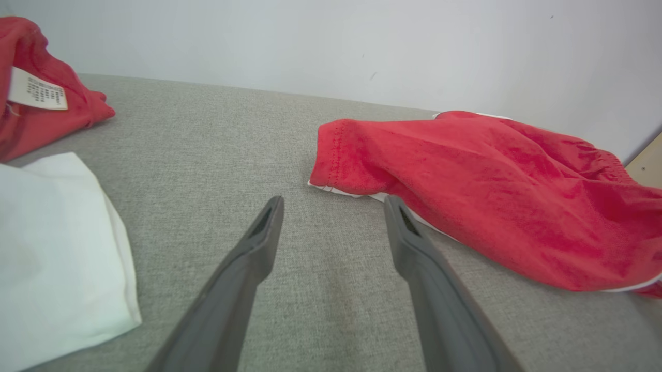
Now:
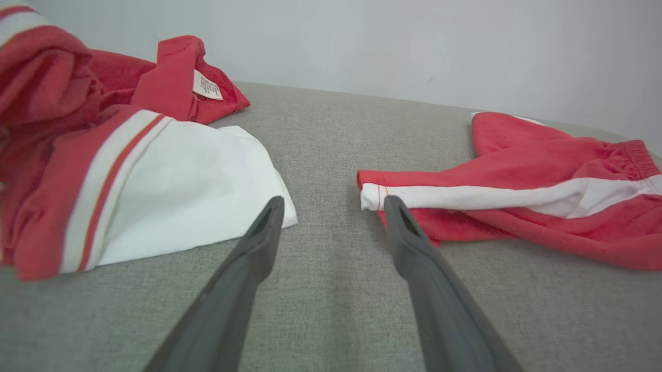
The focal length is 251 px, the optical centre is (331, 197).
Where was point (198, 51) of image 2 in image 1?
[28, 39]
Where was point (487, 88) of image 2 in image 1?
[431, 85]
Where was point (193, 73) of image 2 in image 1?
[11, 72]
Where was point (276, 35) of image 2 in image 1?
[186, 19]
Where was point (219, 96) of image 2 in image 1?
[62, 104]
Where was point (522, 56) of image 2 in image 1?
[464, 52]
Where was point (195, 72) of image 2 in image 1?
[15, 71]
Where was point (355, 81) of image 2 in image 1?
[289, 77]
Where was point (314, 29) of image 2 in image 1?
[233, 13]
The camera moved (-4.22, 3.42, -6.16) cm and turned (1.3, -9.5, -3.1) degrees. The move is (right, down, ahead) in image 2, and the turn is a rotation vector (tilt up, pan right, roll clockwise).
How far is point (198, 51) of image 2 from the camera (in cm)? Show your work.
In image 1: (28, 39)
Lens distortion: too large to triangulate
Depth by eye ≈ 25.6 cm
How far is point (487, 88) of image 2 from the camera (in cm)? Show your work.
In image 1: (431, 85)
Lens distortion: small
Without the rotation = (431, 85) rotated by (-1.3, 9.5, 3.1) degrees = (488, 89)
Disparity in x = 488 - 487 = 1 px, too small to triangulate
Depth by eye ≈ 58.4 cm
